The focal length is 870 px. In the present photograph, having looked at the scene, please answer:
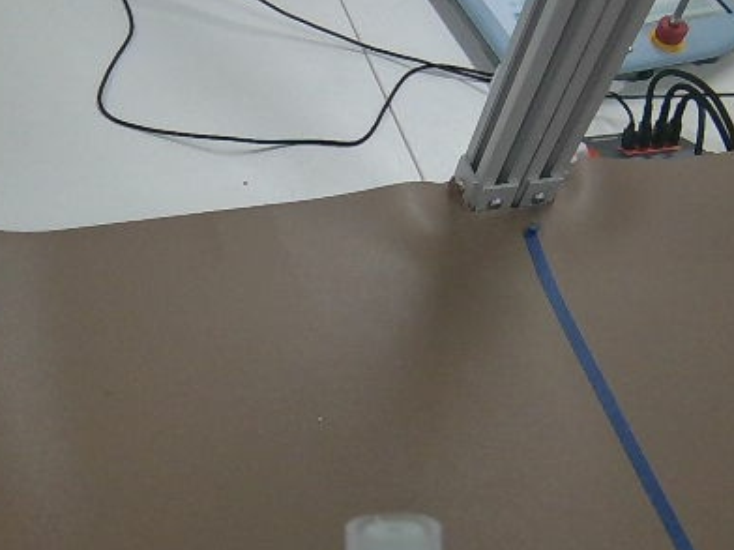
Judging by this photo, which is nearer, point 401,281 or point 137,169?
point 401,281

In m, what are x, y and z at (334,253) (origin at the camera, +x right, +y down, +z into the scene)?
(-0.021, -0.013, 0.542)

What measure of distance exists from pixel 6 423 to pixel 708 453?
1.273ft

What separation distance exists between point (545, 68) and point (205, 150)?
32.7 centimetres

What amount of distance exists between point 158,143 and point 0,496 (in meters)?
0.375

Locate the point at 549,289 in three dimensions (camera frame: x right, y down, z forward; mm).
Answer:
(116, 9, 557)

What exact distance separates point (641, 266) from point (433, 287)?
0.147 m

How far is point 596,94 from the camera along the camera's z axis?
526 millimetres

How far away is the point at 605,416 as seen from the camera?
0.507 meters

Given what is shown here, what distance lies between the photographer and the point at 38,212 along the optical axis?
65.3 cm

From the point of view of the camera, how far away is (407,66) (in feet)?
2.732

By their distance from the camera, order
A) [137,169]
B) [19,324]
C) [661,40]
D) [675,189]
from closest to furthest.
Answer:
[19,324] → [675,189] → [137,169] → [661,40]

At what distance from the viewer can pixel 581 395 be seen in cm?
51.3

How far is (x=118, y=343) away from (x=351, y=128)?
0.360m

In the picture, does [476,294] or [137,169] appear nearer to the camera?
[476,294]

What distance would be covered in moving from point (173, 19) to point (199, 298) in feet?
1.346

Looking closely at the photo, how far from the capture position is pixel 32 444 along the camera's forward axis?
0.432 m

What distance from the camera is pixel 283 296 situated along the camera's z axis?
516 mm

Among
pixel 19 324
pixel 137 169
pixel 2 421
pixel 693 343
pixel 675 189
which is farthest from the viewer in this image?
pixel 137 169

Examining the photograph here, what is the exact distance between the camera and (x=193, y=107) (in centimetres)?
75.2

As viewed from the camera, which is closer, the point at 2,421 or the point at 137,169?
the point at 2,421

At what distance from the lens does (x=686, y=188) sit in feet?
2.097

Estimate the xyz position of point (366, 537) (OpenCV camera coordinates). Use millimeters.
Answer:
(0, 42, 138)
